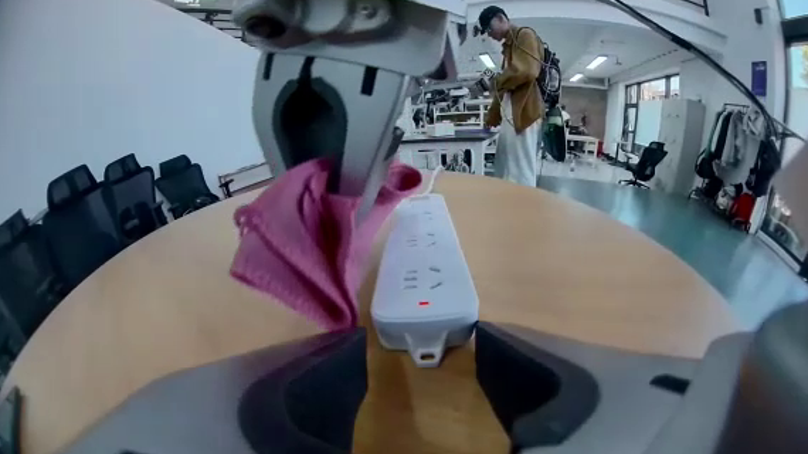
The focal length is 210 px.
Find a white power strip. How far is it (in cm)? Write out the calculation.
Pixel: (423, 268)
Opposite edges: (373, 298), (468, 266)
Span in the image = sqrt((468 - 373)^2 + (298 - 266)^2) = 100 px
True span: about 4.9 cm
Depth = focal length * true span / span in the image = 210 * 4.9 / 100 = 10.3 cm
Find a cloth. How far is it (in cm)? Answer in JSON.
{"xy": [304, 248], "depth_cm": 10.6}
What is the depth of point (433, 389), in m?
0.092
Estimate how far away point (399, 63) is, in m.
0.100
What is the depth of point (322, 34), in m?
0.096
